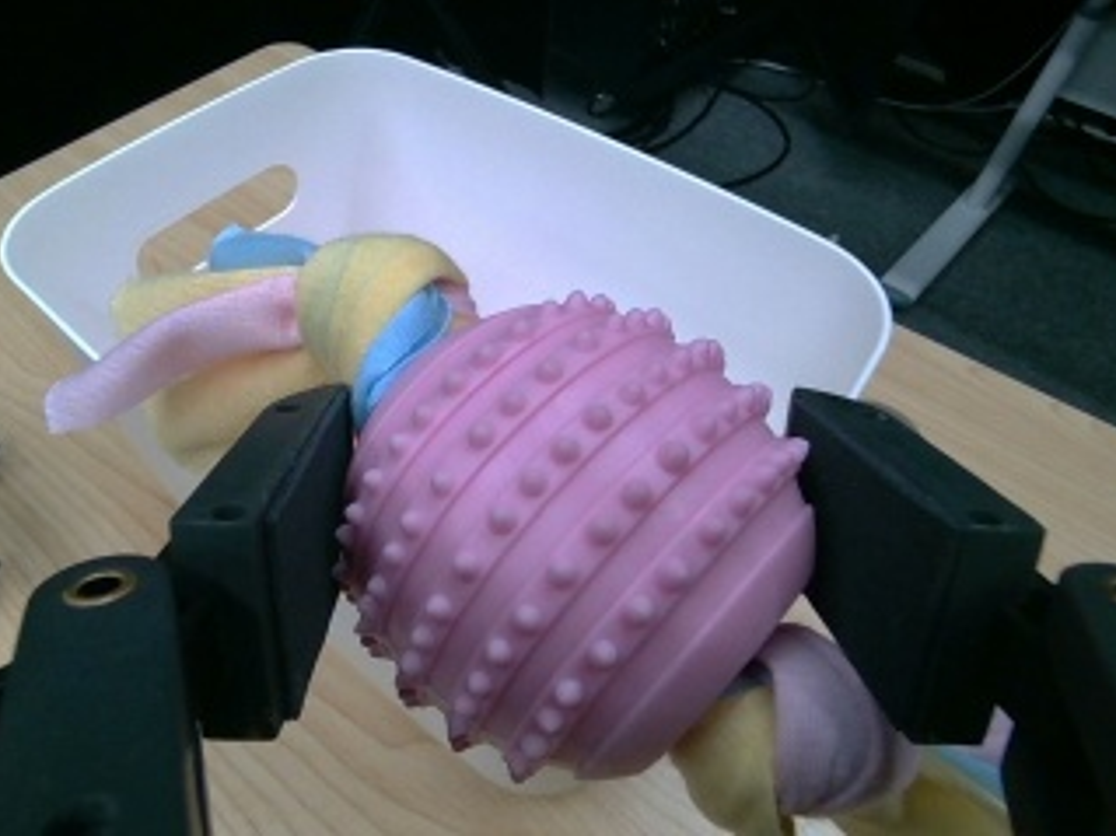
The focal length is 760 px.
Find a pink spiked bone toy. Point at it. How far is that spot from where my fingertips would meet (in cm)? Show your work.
Where the fingertips would meet: pixel (566, 460), depth ≈ 11.2 cm
Pink spiked bone toy: pixel (575, 529), depth ≈ 7.5 cm
Forward = object depth − fingertip depth = 7.5 − 11.2 = -3.7 cm
Right of the fingertips ≈ -0.2 cm
Down from the fingertips ≈ 0.5 cm
Straight-line distance = √(forward² + right² + down²) = √((-3.7)² + (-0.2)² + 0.5²) = 3.7 cm
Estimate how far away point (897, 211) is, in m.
1.51
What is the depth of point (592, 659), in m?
0.07
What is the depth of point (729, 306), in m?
0.28
